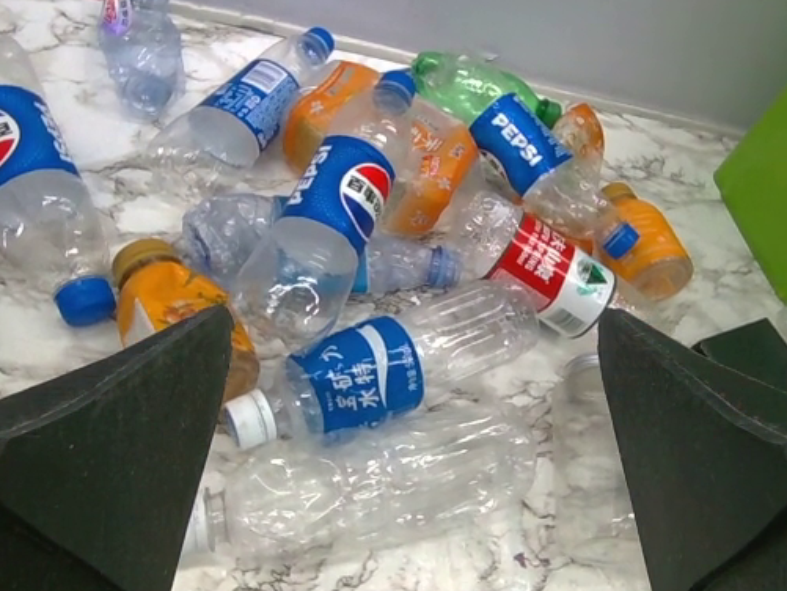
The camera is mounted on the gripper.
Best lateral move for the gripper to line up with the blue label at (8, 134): left.
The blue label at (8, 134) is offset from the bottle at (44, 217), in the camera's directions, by 3.1cm to the left, 5.3cm up and 1.1cm forward.
